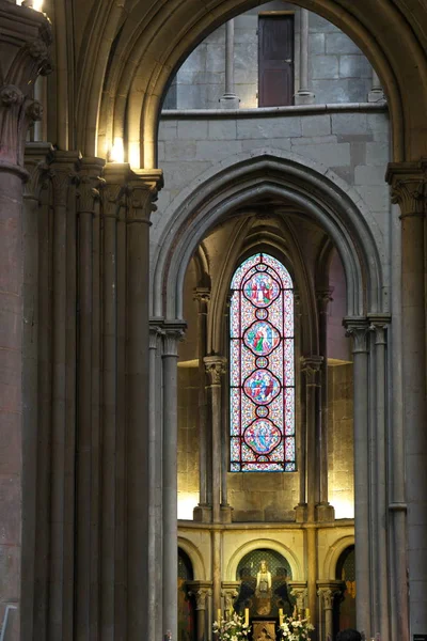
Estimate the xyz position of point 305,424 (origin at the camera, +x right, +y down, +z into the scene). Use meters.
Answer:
(1.83, 2.06, 33.78)

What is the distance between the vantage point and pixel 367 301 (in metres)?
26.9

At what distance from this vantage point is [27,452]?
15.4m

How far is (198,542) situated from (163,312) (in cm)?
704

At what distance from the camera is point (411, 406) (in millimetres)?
17219

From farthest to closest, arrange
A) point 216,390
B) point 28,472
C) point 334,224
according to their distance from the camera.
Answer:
point 216,390 → point 334,224 → point 28,472

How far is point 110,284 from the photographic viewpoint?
17234 millimetres

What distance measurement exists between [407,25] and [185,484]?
17.2 metres

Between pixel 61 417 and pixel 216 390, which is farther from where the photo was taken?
pixel 216 390

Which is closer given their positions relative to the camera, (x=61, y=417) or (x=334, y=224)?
(x=61, y=417)

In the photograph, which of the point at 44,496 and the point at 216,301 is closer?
the point at 44,496

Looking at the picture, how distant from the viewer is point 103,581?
16719 mm

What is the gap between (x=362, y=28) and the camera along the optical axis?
59.9 ft

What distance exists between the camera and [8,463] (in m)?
10.9

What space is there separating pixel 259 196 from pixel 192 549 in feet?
26.6

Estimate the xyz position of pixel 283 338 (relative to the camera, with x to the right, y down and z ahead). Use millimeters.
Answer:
(1401, 353, 34188)

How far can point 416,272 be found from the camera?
57.2 ft

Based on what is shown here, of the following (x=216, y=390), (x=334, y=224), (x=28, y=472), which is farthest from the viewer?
(x=216, y=390)

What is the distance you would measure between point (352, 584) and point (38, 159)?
60.4 ft

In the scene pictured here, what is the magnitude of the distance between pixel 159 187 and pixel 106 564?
12.9ft

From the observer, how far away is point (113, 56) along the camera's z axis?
1756cm

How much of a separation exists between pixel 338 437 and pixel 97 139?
17387 mm

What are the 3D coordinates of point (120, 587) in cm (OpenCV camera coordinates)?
(-93, 264, 1694)
